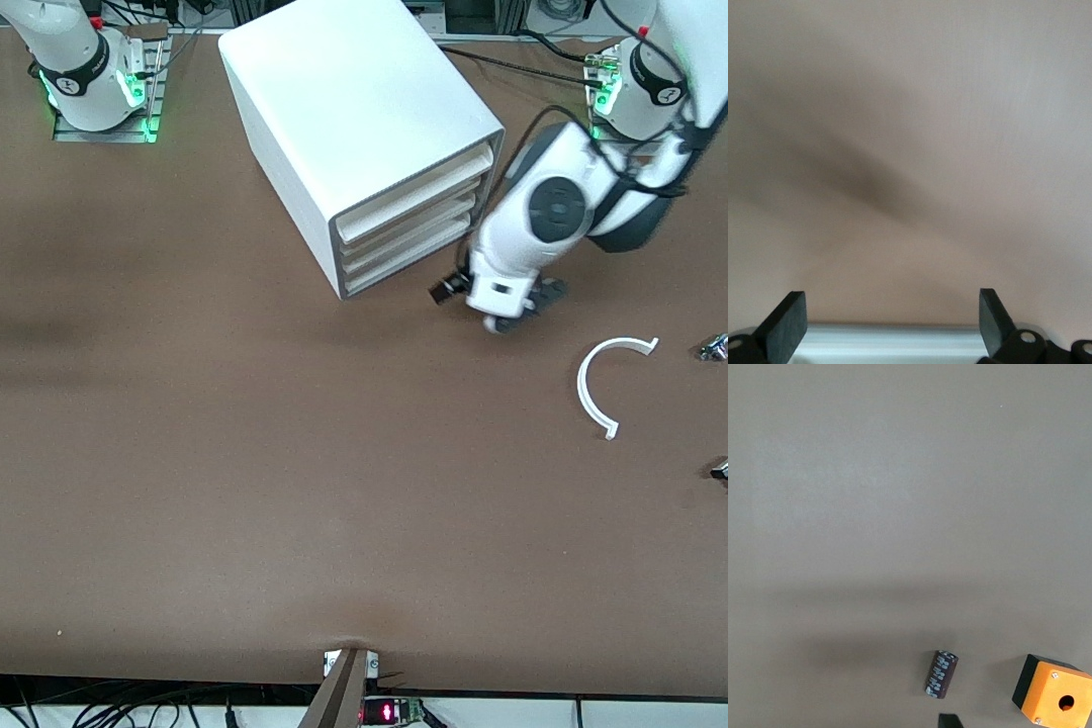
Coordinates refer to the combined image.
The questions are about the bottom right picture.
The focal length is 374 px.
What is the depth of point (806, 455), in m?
0.486
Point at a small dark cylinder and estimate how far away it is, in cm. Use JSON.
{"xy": [940, 674], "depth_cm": 51.2}
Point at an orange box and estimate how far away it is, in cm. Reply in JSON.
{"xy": [1056, 694], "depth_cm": 47.9}
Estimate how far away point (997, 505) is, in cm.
50.2
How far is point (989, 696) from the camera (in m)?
0.545
